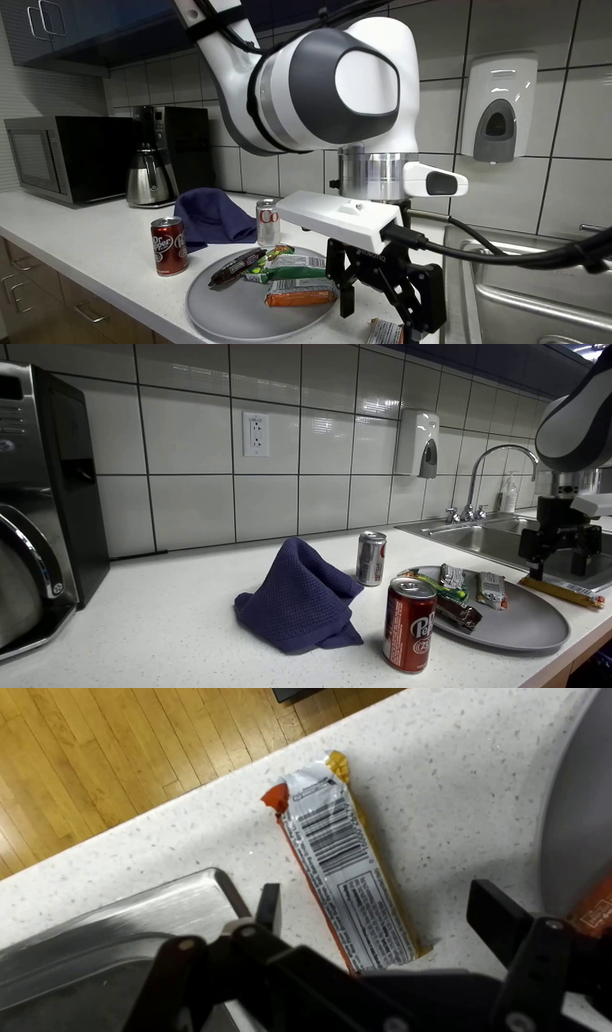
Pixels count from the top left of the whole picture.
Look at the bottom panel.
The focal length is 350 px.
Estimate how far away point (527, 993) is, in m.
0.080
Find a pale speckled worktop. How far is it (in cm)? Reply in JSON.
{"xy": [445, 806], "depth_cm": 18.0}
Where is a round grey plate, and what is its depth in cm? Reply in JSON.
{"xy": [583, 812], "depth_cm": 17.0}
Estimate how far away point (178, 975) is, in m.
0.095
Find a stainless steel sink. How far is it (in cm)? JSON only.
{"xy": [167, 897], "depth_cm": 21.0}
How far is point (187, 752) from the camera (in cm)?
104.1
